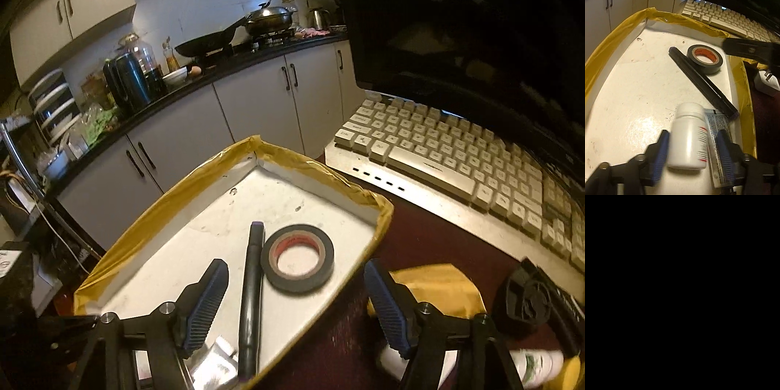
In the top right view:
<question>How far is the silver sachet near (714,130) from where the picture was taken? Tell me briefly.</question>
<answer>Somewhere near 13.1 centimeters.</answer>
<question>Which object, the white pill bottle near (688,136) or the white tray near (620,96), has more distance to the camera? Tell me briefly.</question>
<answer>That would be the white tray.</answer>
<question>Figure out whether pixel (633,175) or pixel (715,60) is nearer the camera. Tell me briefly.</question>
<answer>The nearer one is pixel (633,175).</answer>
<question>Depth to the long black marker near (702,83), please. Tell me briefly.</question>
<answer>Maybe 16.4 centimeters.</answer>
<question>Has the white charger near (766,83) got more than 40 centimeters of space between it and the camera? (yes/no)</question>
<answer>No.</answer>
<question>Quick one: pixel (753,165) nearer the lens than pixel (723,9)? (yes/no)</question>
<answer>Yes.</answer>
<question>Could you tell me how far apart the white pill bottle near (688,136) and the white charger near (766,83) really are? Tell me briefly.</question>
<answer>I get 16.4 centimeters.</answer>
